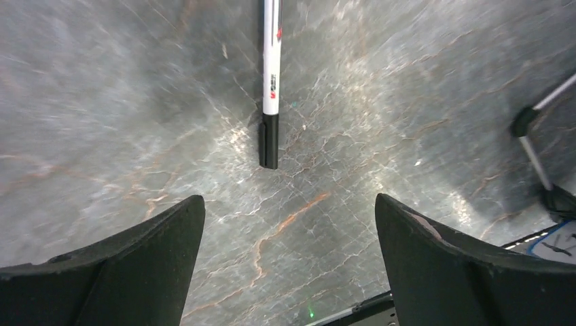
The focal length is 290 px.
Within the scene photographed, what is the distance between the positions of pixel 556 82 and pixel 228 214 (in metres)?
0.283

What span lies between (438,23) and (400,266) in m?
0.162

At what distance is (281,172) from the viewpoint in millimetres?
224

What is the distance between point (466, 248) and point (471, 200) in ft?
0.786

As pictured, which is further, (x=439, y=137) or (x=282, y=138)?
(x=439, y=137)

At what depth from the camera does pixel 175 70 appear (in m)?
0.174

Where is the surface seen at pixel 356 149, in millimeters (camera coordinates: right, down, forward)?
(50, -12, 227)

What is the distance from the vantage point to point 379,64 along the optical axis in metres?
0.197

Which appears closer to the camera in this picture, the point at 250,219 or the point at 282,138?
the point at 282,138

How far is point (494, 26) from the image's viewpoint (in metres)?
0.199

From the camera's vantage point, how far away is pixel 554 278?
0.146 feet

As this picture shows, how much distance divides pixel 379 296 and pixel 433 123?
0.691 feet

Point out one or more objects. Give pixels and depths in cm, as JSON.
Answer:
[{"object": "black cap", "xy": [270, 142], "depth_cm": 20.1}]

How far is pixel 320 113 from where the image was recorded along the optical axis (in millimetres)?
206

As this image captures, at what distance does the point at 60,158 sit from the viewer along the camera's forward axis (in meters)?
0.186

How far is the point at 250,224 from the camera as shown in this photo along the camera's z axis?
24.3 centimetres

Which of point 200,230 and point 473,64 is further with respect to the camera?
point 473,64

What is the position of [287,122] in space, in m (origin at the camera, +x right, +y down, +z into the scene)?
(-0.003, -0.029, 0.205)
